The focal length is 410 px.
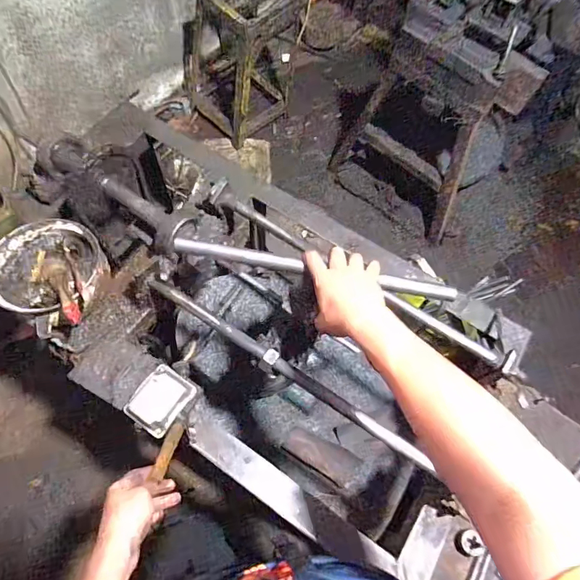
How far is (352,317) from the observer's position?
0.464 meters

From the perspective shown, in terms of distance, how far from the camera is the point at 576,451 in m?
0.756

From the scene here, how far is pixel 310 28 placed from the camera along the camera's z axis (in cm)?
221.8

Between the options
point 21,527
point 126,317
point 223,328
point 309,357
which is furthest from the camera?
point 21,527

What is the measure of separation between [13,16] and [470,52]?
128.9 cm

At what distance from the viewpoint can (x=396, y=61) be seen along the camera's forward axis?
1257 mm

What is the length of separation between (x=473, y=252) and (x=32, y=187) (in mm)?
1504

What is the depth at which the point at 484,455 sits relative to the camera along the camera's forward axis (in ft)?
1.003

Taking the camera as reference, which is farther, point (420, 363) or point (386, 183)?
point (386, 183)

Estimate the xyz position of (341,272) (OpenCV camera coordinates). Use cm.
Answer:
(6.5, -2.2, 52.8)

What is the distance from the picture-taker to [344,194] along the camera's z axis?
1778 millimetres

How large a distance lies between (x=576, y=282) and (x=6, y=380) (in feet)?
6.718

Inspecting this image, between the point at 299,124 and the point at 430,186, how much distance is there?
72.8 cm

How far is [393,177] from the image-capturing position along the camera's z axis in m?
1.604

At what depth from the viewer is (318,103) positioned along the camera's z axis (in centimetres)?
187.1

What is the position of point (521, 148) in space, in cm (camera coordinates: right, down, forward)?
(102.0, -62.1, 181.7)

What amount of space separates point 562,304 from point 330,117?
1.249m

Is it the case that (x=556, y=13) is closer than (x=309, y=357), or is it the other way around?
(x=309, y=357)

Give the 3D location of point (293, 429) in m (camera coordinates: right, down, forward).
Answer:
(0.010, 0.342, 1.013)

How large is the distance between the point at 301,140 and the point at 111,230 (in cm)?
131.2

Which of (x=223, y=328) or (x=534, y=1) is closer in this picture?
(x=223, y=328)

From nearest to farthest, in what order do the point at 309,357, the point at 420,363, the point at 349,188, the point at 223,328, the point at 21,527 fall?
the point at 420,363 → the point at 223,328 → the point at 309,357 → the point at 21,527 → the point at 349,188

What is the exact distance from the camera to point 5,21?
1176mm
